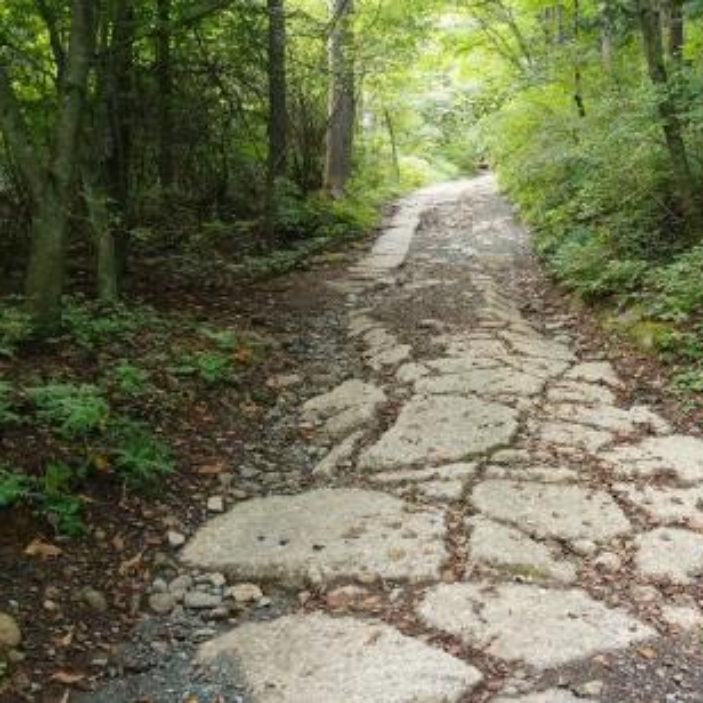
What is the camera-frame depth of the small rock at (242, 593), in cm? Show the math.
Edge pixels: (226, 594), (262, 592)
Actual span across the view ~ 15.1 cm
Apparent span = sqrt((262 - 226)**2 + (594 - 592)**2) = 36 px
Focal length ~ 790 px
Distance from the camera = focal length * actual span / apparent span = 790 * 15.1 / 36 = 331.4 cm
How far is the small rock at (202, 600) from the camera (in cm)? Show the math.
Edge pixels: (183, 600), (222, 600)
Actual span across the view ~ 16.0 cm
Apparent span = 222 - 183 = 39 px
Distance from the camera = focal length * actual span / apparent span = 790 * 16.0 / 39 = 324.1 cm
